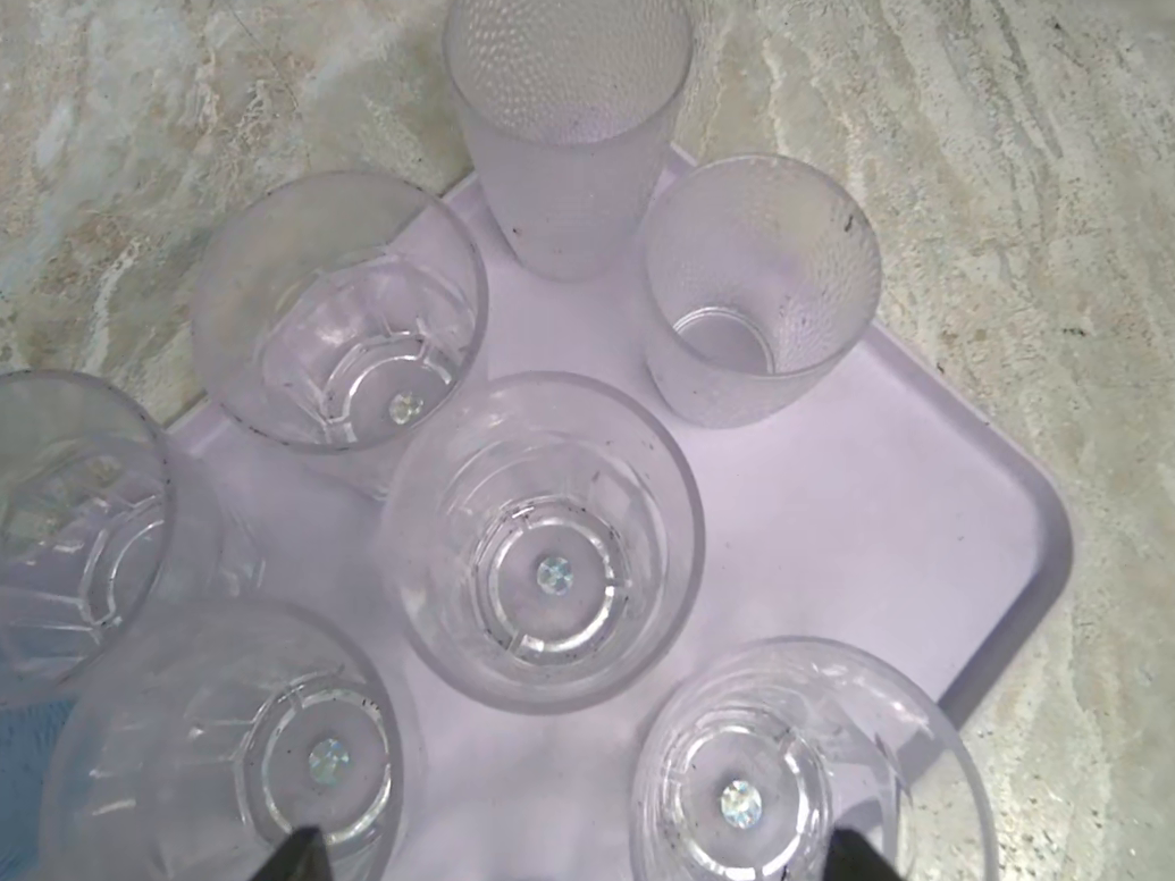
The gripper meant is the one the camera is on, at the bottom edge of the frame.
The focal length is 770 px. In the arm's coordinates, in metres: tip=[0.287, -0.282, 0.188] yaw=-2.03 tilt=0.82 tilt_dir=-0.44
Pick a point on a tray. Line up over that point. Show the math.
Tray: pixel (976, 529)
Going straight down, the gripper lands at: (578, 781)
Error right in the image ≈ 0.151 m
Error up in the image ≈ 0.080 m
Image right, in the arm's axes = (cos(yaw), sin(yaw)) = (cos(-2.03), sin(-2.03)) = (-0.443, -0.896)
Image up, in the arm's axes = (-sin(yaw), cos(yaw)) = (0.896, -0.443)
Move = error right · image right + error up · image up = 0.151 · (-0.443, -0.896) + 0.080 · (0.896, -0.443) = (0.005, -0.171) m
New position = tip + move = (0.287, -0.282) + (0.005, -0.171) = (0.292, -0.453) m
Distance to move = √(0.005² + (-0.171)²) = 0.171 m
Already lined up (within 0.02 m)? 0.171 ≥ 0.02, so no
